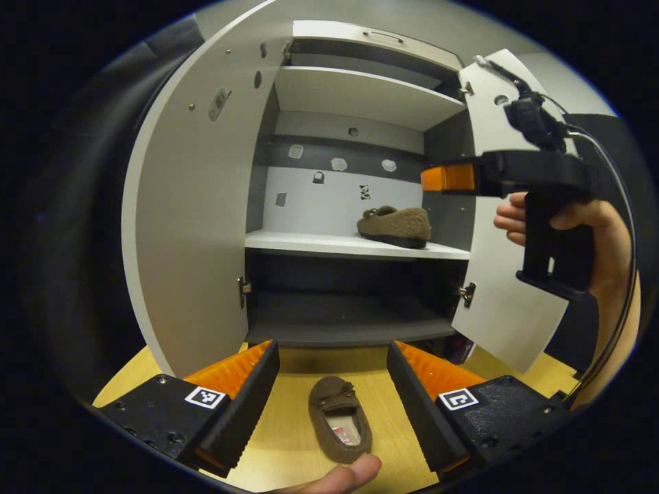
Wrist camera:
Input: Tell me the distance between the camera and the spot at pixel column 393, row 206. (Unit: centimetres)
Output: 63 cm.
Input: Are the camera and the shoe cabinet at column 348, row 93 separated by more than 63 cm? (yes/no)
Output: No.
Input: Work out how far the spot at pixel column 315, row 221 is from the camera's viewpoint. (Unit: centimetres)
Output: 62 cm.
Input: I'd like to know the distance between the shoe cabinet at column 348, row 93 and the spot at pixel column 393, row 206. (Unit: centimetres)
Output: 39 cm.
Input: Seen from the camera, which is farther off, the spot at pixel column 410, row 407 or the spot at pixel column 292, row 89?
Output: The spot at pixel column 292, row 89.
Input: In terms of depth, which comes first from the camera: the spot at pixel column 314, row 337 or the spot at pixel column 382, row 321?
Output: The spot at pixel column 314, row 337.
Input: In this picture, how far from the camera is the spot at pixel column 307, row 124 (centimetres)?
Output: 54 cm.
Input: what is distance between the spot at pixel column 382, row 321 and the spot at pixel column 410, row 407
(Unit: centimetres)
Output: 39 cm.
